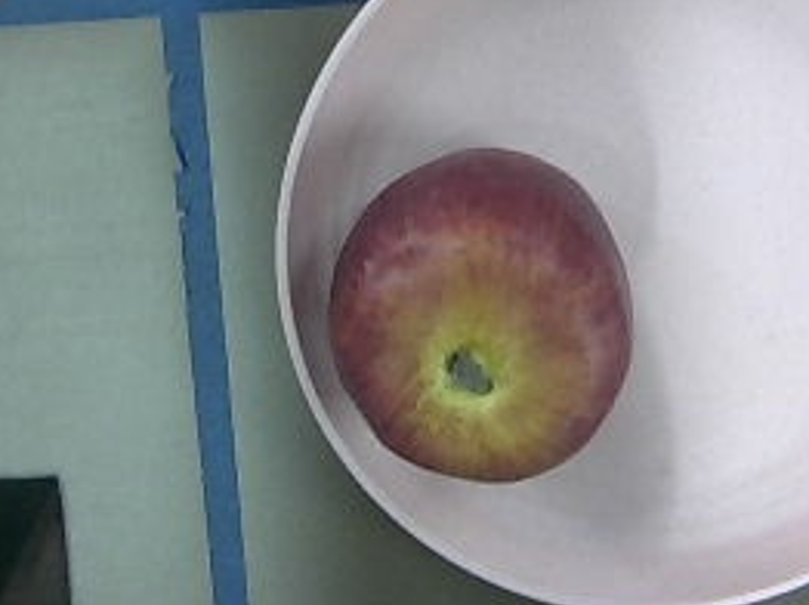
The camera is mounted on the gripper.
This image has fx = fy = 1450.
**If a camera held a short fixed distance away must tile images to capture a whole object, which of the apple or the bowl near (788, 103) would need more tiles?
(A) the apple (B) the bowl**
B

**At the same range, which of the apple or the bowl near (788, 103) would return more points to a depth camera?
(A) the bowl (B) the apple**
A

